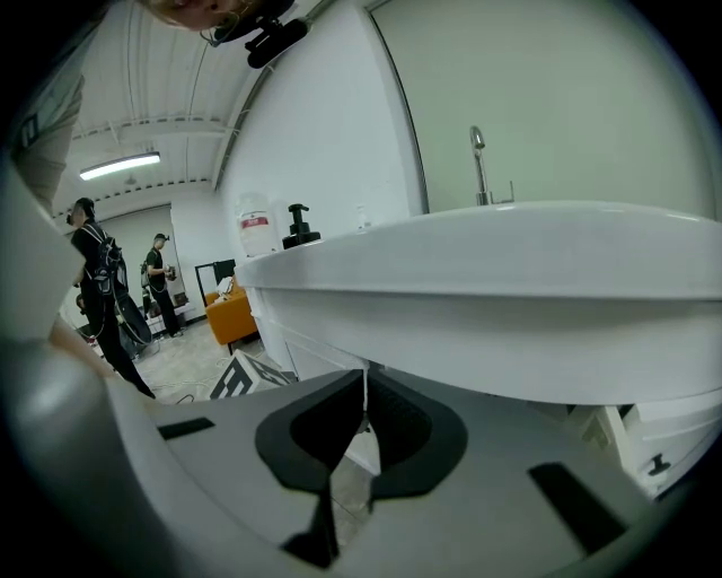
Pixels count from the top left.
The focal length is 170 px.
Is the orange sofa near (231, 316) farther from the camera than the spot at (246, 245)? Yep.
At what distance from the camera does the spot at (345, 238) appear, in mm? 128 millimeters.
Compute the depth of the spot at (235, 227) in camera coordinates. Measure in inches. 86.6 inches.
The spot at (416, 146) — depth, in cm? 60.3 centimeters.
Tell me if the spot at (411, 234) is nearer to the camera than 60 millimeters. Nope.
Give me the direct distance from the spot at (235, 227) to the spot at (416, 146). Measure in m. 2.755 meters.
